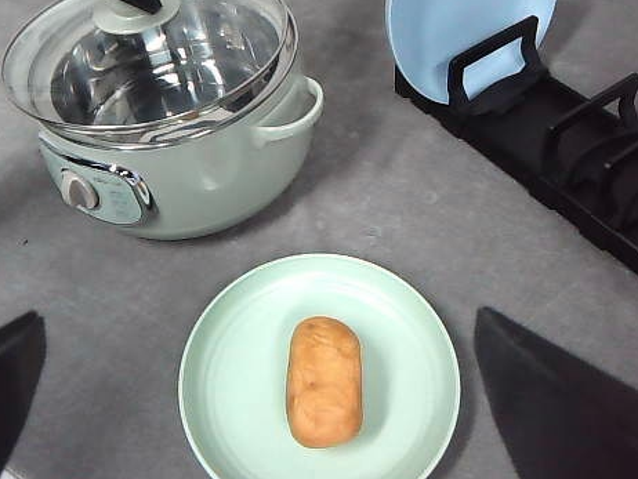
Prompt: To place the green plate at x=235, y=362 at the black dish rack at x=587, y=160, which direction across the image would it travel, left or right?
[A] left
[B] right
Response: [B]

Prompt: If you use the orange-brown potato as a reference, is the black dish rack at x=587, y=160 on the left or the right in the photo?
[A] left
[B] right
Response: [B]

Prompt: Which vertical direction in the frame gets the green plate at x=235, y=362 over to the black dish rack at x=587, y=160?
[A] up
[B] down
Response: [A]

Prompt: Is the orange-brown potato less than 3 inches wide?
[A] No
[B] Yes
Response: [B]

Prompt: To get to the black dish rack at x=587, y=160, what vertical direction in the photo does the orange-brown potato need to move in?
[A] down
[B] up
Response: [B]

